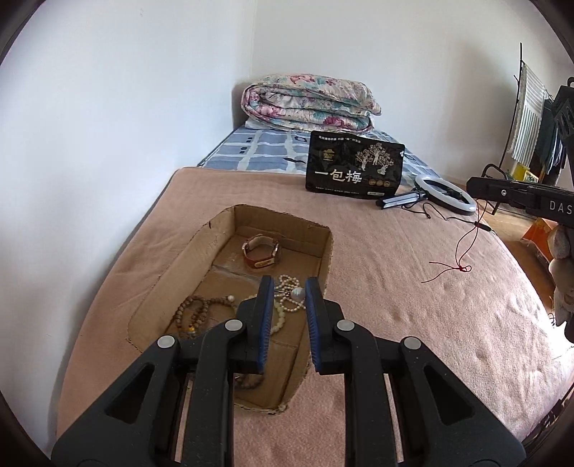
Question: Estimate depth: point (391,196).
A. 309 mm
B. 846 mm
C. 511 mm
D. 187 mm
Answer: C. 511 mm

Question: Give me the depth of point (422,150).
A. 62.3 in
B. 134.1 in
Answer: A. 62.3 in

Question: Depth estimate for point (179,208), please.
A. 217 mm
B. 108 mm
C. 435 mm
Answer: C. 435 mm

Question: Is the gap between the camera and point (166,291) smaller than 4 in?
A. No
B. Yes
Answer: A. No

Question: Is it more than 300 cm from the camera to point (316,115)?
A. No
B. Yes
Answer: A. No

